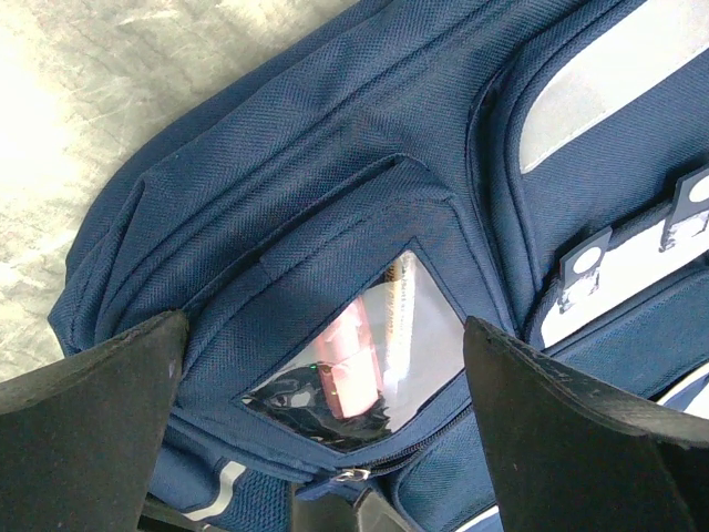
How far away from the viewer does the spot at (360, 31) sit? about 13.7 centimetres
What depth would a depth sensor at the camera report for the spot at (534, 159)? about 17.0 centimetres
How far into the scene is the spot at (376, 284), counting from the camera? about 16.3 centimetres
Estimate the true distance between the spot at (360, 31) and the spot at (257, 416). about 13.5 centimetres
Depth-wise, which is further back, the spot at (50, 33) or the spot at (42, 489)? the spot at (50, 33)
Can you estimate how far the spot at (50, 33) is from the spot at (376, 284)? about 13.3 centimetres
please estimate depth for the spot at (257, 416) about 17.7 centimetres
